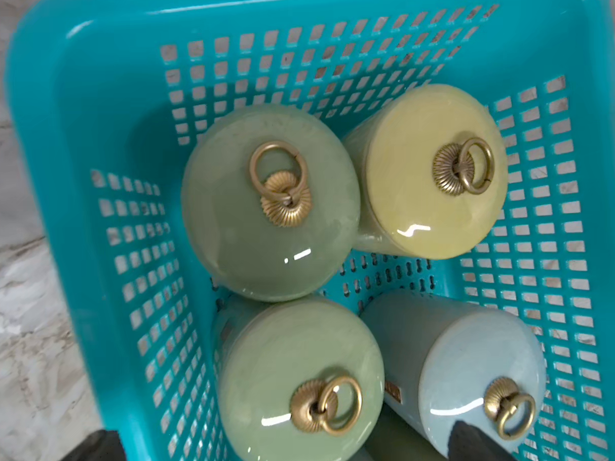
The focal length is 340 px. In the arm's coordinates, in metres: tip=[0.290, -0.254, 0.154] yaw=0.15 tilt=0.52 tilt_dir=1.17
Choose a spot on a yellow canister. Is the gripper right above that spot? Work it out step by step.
Yellow canister: pixel (425, 152)
Where the gripper would land: (252, 374)
Error right in the image ~ 0.081 m
Error up in the image ~ 0.091 m
Image right, in the arm's axes = (cos(yaw), sin(yaw)) = (cos(0.15), sin(0.15)) = (0.989, 0.149)
Image up, in the arm's axes = (-sin(yaw), cos(yaw)) = (-0.149, 0.989)
Move = error right * image right + error up * image up = 0.081 * (0.989, 0.149) + 0.091 * (-0.149, 0.989) = (0.067, 0.102) m
Target = tip + move = (0.290, -0.254) + (0.067, 0.102) = (0.357, -0.152) m
Length of the move = sqrt(0.067**2 + 0.102**2) = 0.122 m
Lined up (within 0.02 m)? 0.122 >= 0.02, so no
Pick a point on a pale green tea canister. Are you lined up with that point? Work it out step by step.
Pale green tea canister: pixel (297, 354)
Where the gripper would land: (252, 374)
Error right in the image ~ 0.019 m
Error up in the image ~ 0.006 m
Image right, in the arm's axes = (cos(yaw), sin(yaw)) = (cos(0.15), sin(0.15)) = (0.989, 0.149)
Image up, in the arm's axes = (-sin(yaw), cos(yaw)) = (-0.149, 0.989)
Move = error right * image right + error up * image up = 0.019 * (0.989, 0.149) + 0.006 * (-0.149, 0.989) = (0.018, 0.009) m
Target = tip + move = (0.290, -0.254) + (0.018, 0.009) = (0.308, -0.245) m
Length of the move = sqrt(0.018**2 + 0.009**2) = 0.02012 m
Lined up (within 0.02 m)? 0.02012 >= 0.02, so no
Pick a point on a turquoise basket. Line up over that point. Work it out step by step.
Turquoise basket: pixel (138, 56)
Where the gripper would land: (252, 374)
Error right in the image ~ -0.042 m
Error up in the image ~ 0.117 m
Image right, in the arm's axes = (cos(yaw), sin(yaw)) = (cos(0.15), sin(0.15)) = (0.989, 0.149)
Image up, in the arm's axes = (-sin(yaw), cos(yaw)) = (-0.149, 0.989)
Move = error right * image right + error up * image up = -0.042 * (0.989, 0.149) + 0.117 * (-0.149, 0.989) = (-0.059, 0.109) m
Target = tip + move = (0.290, -0.254) + (-0.059, 0.109) = (0.231, -0.145) m
Length of the move = sqrt((-0.059)**2 + 0.109**2) = 0.124 m
Lined up to begin with (within 0.02 m)? 0.124 >= 0.02, so no
